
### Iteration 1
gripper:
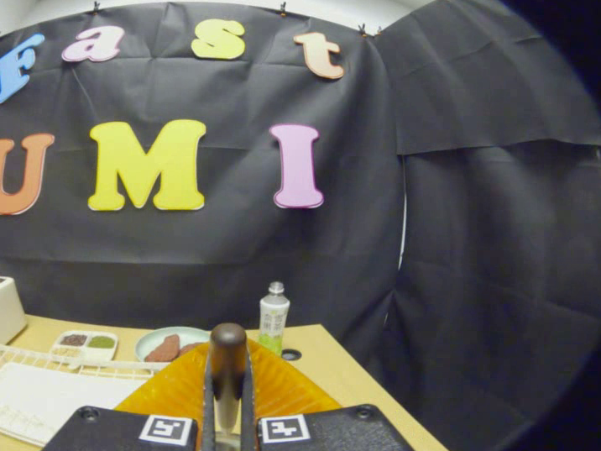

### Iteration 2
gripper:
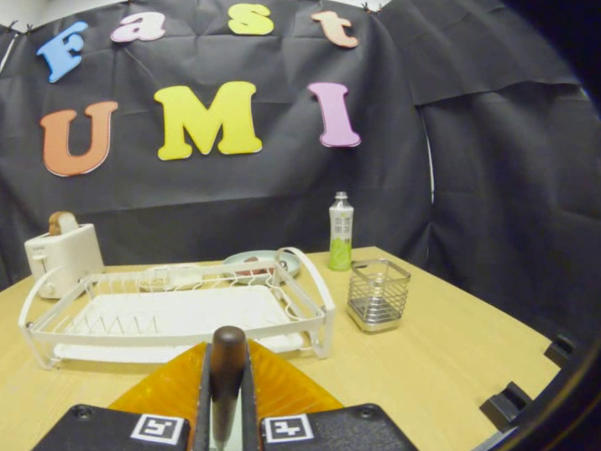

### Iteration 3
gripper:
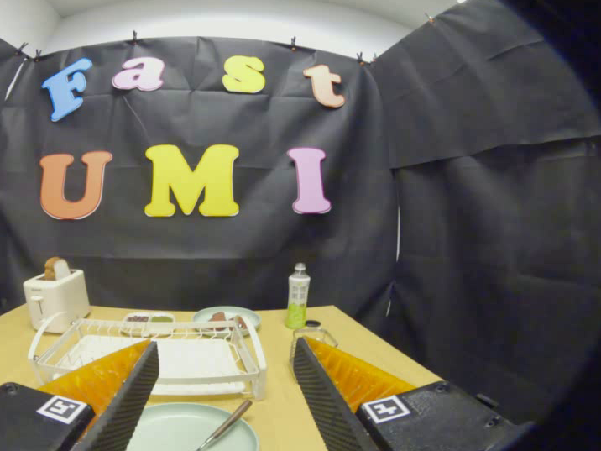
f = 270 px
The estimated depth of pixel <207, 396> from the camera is 34.7 cm.
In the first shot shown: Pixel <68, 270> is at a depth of 55.1 cm.
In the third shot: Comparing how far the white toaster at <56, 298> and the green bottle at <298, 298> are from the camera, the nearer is the white toaster.
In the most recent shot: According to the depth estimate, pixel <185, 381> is 31.1 cm from the camera.
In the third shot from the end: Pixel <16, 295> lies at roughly 34.6 cm from the camera.
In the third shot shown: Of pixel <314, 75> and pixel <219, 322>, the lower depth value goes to pixel <219, 322>.
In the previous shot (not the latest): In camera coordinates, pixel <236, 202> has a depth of 84.2 cm.
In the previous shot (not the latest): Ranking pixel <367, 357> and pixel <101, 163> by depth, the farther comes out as pixel <101, 163>.
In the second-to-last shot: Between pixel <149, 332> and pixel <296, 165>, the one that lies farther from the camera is pixel <296, 165>.
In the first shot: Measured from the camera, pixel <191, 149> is 69.5 cm away.
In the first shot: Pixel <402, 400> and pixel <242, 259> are 84.6 cm apart.
